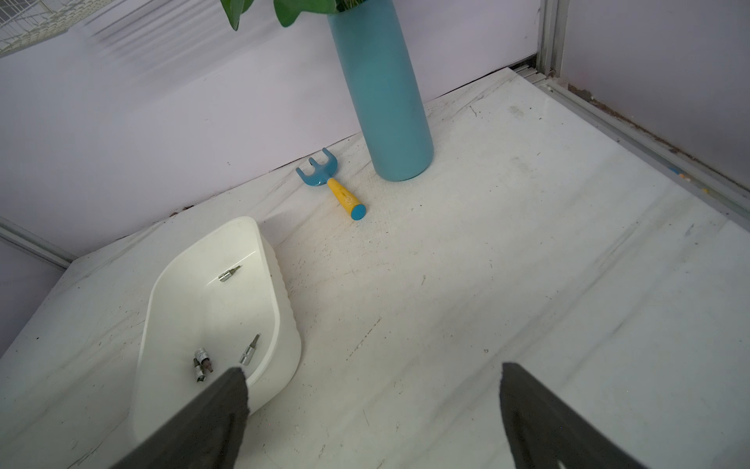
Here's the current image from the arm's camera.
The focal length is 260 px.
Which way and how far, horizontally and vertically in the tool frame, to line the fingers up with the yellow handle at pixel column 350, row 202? left by 0.033 metres, down by 0.053 metres
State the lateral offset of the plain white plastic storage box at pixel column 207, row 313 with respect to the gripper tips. left by 0.242 metres
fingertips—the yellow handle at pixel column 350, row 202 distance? about 0.308 metres
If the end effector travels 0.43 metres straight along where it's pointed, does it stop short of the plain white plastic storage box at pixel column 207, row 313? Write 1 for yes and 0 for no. 0
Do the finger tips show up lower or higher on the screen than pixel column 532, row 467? higher
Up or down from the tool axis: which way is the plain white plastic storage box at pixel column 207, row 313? down
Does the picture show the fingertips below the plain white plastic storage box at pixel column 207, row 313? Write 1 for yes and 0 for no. 1
